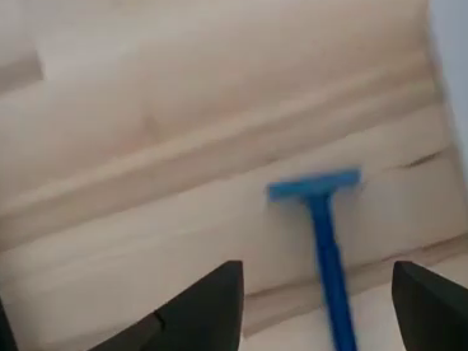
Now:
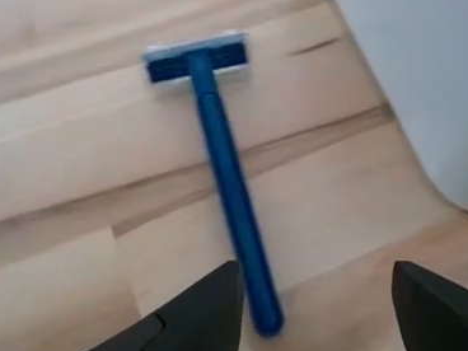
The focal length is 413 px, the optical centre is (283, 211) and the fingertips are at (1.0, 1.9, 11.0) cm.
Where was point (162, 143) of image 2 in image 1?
[279, 256]
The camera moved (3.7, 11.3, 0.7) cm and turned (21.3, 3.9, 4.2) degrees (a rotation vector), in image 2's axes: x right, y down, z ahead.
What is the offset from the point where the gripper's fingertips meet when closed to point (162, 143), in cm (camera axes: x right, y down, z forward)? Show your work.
Same point in image 1: (279, 256)
Lens distortion: small
With the camera's turn undone = (279, 256) rotated by (-21.3, -3.9, -4.2) degrees = (258, 428)
Disparity in y = 428 - 143 = 285 px
Pixels from centre = 428 - 211 = 217 px
Depth = (focal length * move down - pixels from centre * move ahead) / disparity = (413 * 11.3 - 217 * 0.7) / 285 = (4666.9 - 151.9) / 285 = 4515 / 285 = 15.8 cm
Right of the camera = (x - centre x) * depth / focal length = (162 - 283) * 15.8 / 413 = -4.6 cm
Down from the camera = (y - centre y) * depth / focal length = (143 - 211) * 15.8 / 413 = -2.6 cm
Offset = (right, down, depth) - fingertips = (-4.6, -2.6, 15.8) - (1.0, 1.9, 11.0) = (-5.6, -4.5, 4.8) cm
If I closed now, would that point be between the fingertips? no
